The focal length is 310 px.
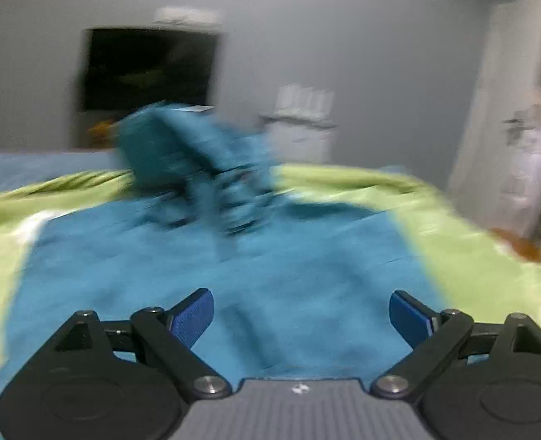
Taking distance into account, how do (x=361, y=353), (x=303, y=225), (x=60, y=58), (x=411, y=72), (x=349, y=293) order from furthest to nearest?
(x=411, y=72), (x=60, y=58), (x=303, y=225), (x=349, y=293), (x=361, y=353)

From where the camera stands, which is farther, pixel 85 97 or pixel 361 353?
pixel 85 97

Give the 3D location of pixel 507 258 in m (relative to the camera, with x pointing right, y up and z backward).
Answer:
(0.506, -0.086, -0.509)

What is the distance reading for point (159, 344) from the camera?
0.251 feet

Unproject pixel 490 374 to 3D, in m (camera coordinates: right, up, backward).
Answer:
(0.049, -0.036, -0.050)

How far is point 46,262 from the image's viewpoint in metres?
0.314

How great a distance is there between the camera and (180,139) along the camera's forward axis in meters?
0.482

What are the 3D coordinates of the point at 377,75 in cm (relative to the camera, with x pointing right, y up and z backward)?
(74.3, 102.5, -189.6)

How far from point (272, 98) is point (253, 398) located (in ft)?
6.410

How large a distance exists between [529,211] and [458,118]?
3.883 ft

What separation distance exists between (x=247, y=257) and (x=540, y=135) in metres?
2.049

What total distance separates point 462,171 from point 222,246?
2.663m

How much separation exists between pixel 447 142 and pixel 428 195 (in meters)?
1.927

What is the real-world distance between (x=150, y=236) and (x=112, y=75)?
58.42 inches

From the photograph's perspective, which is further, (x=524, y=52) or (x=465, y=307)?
(x=524, y=52)

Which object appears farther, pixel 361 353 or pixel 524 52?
pixel 524 52

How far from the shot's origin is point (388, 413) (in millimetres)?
48

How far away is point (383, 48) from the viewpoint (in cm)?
181.8

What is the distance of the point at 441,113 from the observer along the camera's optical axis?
212.7 cm

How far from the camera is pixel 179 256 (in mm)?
415

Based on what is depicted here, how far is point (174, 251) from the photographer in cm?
42.0

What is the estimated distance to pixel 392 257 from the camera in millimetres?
472

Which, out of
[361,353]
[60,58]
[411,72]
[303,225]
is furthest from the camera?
[411,72]
